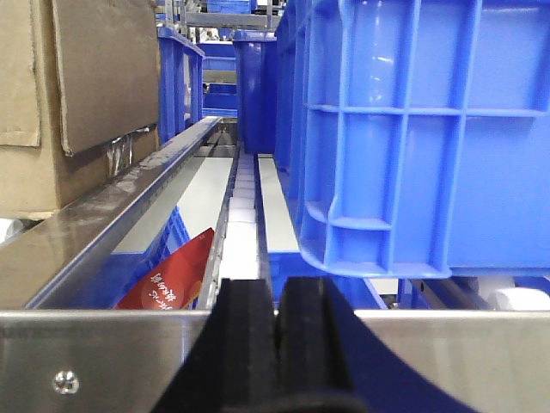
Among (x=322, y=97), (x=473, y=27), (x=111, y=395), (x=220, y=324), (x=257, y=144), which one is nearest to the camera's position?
(x=220, y=324)

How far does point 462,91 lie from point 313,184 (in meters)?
0.091

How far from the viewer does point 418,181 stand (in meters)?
0.215

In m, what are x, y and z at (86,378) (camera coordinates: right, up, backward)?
(-0.068, -0.067, -0.155)

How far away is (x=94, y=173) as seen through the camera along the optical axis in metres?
0.362

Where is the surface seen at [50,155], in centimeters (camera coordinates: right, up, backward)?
(-15.2, 2.5, -29.1)

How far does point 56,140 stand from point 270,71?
367 mm

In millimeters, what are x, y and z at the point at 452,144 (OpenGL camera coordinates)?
(87, 23, -207)

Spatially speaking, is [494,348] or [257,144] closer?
[494,348]

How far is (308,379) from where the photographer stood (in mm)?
73

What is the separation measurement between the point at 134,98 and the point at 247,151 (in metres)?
0.222

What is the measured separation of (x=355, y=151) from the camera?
0.211 m

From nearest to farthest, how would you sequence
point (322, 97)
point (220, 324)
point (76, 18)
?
point (220, 324) → point (322, 97) → point (76, 18)

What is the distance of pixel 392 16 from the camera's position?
7.67 inches

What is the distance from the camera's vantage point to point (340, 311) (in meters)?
0.092

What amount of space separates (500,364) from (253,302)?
0.130 meters

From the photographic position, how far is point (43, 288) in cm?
18.8

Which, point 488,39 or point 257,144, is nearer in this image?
point 488,39

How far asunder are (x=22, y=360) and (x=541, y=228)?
25.7 centimetres

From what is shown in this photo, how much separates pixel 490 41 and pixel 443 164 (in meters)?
0.061

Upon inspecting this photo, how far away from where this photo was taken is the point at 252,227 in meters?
0.333

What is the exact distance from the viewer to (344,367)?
0.072 metres

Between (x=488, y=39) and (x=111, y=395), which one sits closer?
(x=111, y=395)
